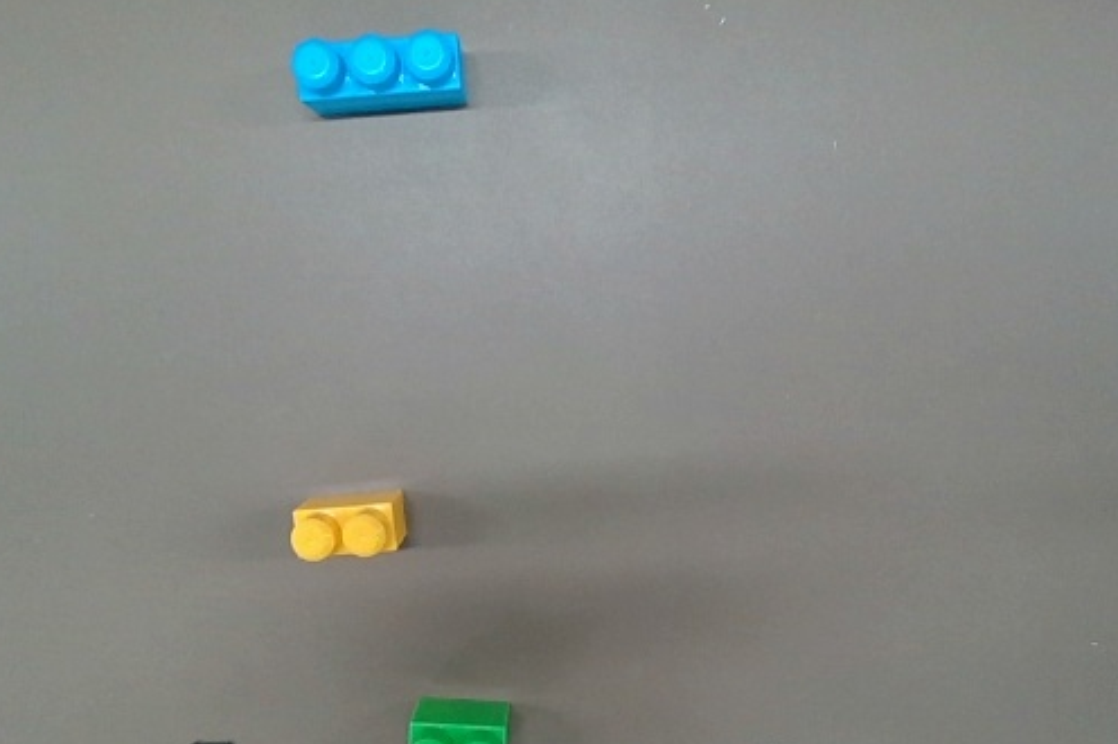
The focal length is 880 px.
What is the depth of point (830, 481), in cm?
57.7
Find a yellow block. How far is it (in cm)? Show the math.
Position in the image: (364, 526)
Edge pixels: (295, 531), (405, 521)
Size in the image = sqrt((405 - 295)^2 + (531 - 521)^2) = 110 px
True size ≈ 6.7 cm
Distance from the camera = focal length * true size / size in the image = 880 * 6.7 / 110 = 53.6 cm
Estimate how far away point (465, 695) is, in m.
0.603
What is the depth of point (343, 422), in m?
0.570
